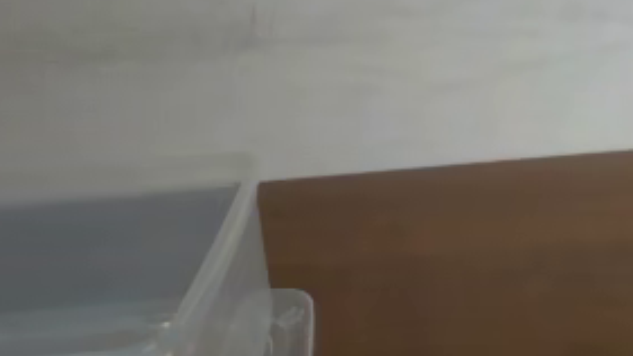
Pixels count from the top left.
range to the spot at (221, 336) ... 32.2 cm.
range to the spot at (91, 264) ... 44.4 cm.
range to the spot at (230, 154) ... 65.4 cm.
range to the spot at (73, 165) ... 68.2 cm.
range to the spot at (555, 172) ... 57.9 cm.
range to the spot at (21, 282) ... 45.2 cm.
